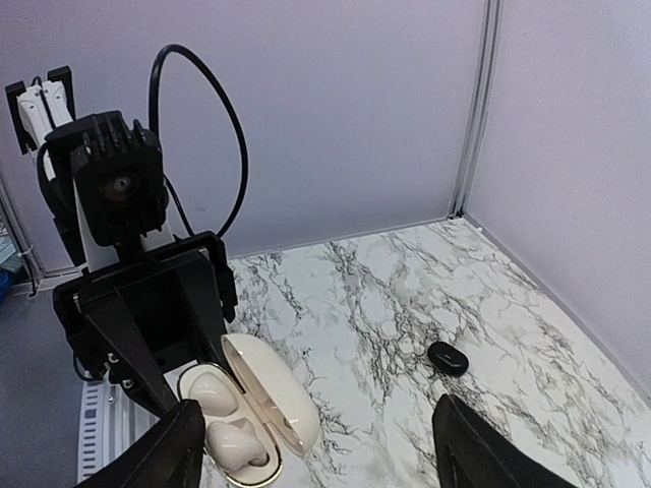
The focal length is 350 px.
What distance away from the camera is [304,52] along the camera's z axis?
560mm

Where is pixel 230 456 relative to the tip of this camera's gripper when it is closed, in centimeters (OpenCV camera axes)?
(-2.8, 1.6, 0.0)

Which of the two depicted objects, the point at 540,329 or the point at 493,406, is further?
the point at 540,329

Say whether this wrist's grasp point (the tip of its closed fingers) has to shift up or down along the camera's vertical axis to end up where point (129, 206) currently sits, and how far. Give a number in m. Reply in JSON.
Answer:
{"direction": "up", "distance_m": 0.066}

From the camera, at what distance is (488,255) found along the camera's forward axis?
0.692m

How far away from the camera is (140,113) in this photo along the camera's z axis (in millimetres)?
522

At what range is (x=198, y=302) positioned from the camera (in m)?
0.155

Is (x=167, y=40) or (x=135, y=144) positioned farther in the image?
(x=167, y=40)

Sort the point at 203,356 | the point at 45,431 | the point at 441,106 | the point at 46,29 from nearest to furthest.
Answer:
the point at 203,356
the point at 45,431
the point at 46,29
the point at 441,106

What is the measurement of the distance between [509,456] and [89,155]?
0.496 ft

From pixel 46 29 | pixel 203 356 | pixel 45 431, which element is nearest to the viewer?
pixel 203 356

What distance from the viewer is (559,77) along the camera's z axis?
505mm

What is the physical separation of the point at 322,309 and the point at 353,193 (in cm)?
29.6

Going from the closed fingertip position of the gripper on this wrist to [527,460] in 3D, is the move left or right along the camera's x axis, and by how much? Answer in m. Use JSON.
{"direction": "right", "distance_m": 0.044}

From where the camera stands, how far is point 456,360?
453 mm

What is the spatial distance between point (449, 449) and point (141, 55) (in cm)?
62.0

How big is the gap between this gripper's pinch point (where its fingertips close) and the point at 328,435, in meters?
0.349

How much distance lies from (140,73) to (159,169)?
496 mm

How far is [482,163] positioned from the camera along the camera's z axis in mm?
770

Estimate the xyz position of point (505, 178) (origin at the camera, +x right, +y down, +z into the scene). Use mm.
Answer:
(426, -143, 708)

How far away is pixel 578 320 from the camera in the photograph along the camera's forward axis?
1.772 feet

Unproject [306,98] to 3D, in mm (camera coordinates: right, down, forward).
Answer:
(-18, -264, 610)

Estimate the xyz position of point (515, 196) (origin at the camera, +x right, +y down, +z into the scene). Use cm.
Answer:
(44.0, -9.9, 68.9)

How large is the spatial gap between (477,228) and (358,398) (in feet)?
1.767

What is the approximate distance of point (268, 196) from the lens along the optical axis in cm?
69.4

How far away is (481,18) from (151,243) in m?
0.807
